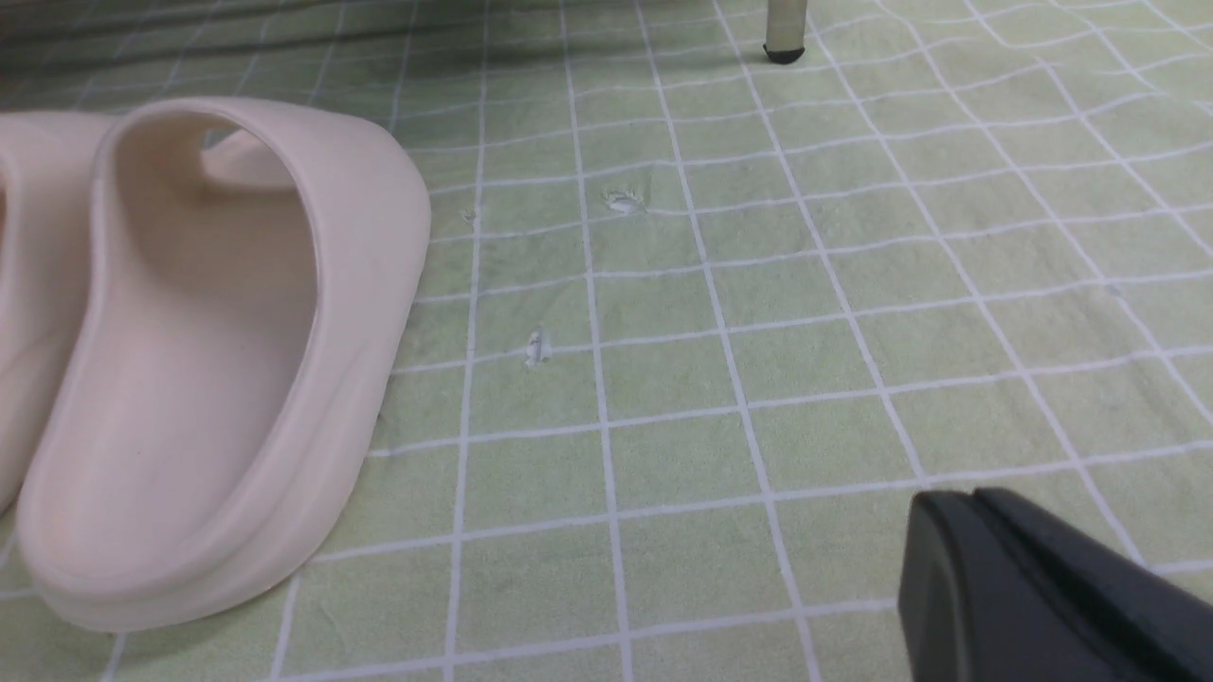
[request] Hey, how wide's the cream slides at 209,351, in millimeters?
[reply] 100
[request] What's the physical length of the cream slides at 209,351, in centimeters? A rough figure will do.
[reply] 19
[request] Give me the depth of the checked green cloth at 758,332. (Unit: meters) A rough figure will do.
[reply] 0.33
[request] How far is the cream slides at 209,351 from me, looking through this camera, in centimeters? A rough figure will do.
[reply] 32
